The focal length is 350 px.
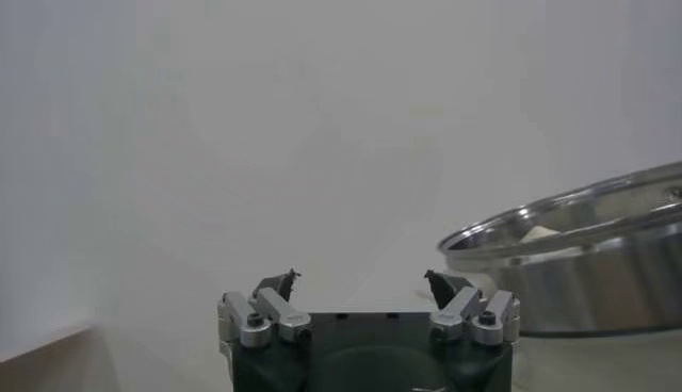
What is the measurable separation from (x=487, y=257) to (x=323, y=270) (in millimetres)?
364

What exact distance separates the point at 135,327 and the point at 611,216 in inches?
29.66

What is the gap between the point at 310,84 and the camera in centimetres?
59.3

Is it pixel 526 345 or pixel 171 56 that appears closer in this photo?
pixel 526 345

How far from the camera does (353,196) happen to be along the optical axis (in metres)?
0.596

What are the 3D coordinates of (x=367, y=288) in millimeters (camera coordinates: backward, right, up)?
(-601, 42, -155)

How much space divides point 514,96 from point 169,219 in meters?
0.624

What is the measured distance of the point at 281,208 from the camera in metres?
0.602

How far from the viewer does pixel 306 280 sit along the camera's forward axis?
0.604m

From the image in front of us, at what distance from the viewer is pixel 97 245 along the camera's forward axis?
61.8 centimetres

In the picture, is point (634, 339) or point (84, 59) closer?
point (634, 339)

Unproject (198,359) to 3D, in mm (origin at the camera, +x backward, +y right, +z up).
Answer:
(-614, -254, -286)

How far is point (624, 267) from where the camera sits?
0.727 ft

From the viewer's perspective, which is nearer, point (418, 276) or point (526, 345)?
point (526, 345)

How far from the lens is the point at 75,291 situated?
62.2 centimetres

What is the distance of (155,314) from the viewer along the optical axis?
0.616 m

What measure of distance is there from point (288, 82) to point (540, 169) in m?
0.451

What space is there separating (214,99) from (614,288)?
0.593m

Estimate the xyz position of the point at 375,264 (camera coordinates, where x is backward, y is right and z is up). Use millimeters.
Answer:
(-599, 56, -114)

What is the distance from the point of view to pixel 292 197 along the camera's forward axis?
600mm

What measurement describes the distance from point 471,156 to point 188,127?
48.7 centimetres
